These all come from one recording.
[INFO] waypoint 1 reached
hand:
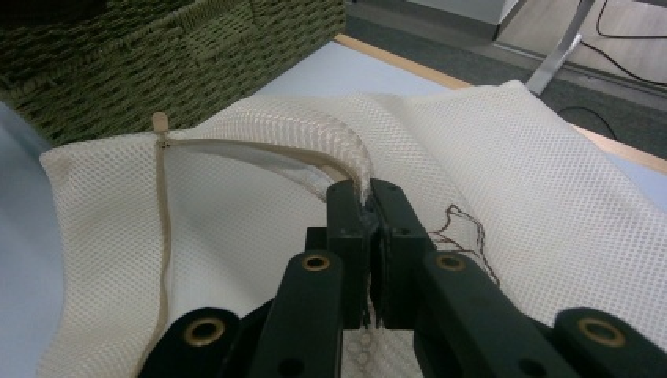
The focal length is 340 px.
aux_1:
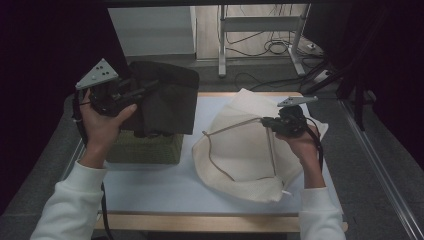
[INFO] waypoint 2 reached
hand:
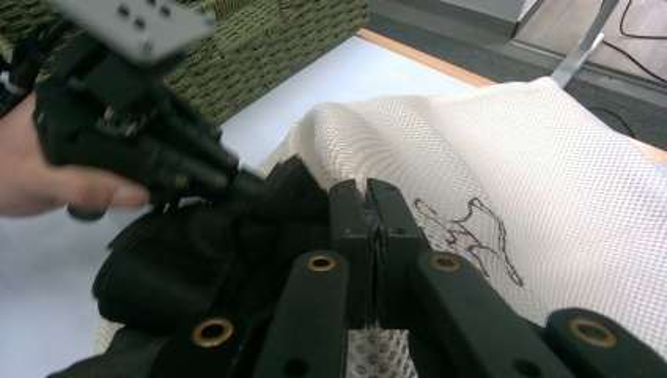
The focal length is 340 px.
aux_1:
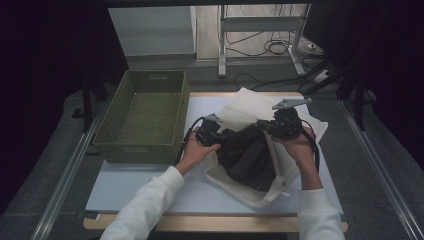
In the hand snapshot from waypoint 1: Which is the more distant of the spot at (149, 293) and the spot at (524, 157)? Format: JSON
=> {"result": "spot at (524, 157)"}
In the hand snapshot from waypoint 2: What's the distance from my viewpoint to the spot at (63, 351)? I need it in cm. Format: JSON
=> {"result_cm": 25.0}
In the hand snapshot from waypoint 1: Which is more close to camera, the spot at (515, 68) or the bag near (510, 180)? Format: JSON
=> {"result": "bag near (510, 180)"}
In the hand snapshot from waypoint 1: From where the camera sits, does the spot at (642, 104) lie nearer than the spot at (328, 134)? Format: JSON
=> {"result": false}
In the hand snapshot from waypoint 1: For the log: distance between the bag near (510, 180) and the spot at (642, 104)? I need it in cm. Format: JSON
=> {"result_cm": 144.6}
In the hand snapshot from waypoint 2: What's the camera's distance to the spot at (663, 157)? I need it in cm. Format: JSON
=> {"result_cm": 33.4}
